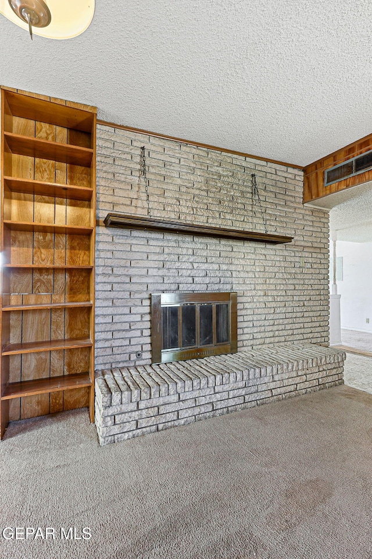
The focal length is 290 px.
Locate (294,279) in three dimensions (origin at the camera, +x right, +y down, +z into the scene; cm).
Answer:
(143, 0, 376)

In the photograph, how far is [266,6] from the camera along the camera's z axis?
1.56 meters

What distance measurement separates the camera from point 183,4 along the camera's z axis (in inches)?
60.9

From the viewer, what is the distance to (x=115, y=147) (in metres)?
2.72

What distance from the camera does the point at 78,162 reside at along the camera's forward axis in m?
2.56

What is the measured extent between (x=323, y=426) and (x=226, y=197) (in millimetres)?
2427

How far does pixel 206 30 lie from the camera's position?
67.2 inches

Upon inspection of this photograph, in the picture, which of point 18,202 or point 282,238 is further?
point 282,238

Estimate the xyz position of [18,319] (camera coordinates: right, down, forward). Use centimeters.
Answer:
(-141, 34, 241)

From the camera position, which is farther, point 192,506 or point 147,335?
point 147,335

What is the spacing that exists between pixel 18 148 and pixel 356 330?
797cm

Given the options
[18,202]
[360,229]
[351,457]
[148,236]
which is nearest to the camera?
[351,457]

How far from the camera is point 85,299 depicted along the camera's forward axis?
2.62 m

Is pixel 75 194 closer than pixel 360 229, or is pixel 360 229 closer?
pixel 75 194

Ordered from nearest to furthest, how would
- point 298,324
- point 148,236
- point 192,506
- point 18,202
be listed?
point 192,506 < point 18,202 < point 148,236 < point 298,324

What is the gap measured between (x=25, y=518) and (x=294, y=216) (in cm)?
380

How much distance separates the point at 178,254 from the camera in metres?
2.99

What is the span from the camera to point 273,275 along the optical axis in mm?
3592

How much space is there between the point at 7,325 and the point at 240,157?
116 inches

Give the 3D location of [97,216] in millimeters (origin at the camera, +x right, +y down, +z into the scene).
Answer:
(-815, -580, 2633)

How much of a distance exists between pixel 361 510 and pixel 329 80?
2745 millimetres

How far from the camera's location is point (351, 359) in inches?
175

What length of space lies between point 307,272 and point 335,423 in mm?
2016
